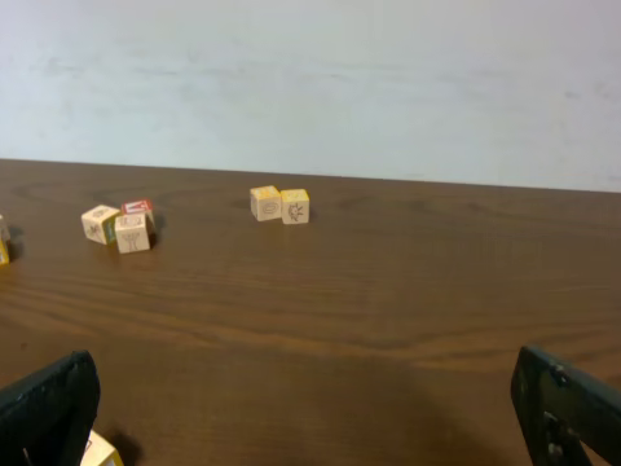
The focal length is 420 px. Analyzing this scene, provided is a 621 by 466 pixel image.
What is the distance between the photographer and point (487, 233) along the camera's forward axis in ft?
1.575

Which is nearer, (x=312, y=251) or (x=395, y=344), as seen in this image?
(x=395, y=344)

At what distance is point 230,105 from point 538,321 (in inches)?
17.19

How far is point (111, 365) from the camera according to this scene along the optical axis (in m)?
0.303

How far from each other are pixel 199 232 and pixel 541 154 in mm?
446

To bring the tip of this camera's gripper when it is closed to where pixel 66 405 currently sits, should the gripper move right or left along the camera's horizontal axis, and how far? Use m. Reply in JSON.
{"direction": "left", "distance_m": 0.045}

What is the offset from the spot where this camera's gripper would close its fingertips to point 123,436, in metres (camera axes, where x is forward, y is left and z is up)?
(0.161, 0.113, -0.092)

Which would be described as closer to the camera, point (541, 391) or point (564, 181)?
point (541, 391)

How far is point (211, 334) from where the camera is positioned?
0.335 meters

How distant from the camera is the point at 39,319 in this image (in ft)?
1.119

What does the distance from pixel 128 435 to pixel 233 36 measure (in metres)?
0.455

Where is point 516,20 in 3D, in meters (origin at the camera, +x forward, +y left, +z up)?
(0.484, -0.236, 0.244)

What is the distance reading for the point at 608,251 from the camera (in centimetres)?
45.5

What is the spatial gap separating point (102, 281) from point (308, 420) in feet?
0.778

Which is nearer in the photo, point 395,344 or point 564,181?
point 395,344

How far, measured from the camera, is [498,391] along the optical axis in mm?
296

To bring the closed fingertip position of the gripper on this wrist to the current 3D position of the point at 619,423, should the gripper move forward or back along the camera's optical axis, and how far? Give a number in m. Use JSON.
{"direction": "back", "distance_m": 0.029}

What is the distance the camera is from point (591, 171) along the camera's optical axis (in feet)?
1.836

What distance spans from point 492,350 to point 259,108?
402 millimetres

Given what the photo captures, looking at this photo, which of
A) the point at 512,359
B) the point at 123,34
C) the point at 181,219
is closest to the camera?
the point at 512,359

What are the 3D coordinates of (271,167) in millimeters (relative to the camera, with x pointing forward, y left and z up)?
(597, 57, 93)

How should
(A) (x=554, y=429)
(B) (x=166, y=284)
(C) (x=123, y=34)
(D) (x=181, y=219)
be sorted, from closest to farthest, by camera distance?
(A) (x=554, y=429) → (B) (x=166, y=284) → (D) (x=181, y=219) → (C) (x=123, y=34)

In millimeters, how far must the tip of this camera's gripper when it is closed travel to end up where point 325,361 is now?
229

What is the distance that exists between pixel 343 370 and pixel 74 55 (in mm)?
537

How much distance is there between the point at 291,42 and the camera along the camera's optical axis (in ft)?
1.690

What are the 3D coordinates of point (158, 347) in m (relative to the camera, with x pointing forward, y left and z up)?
(0.320, 0.118, -0.089)

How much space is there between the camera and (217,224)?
18.95 inches
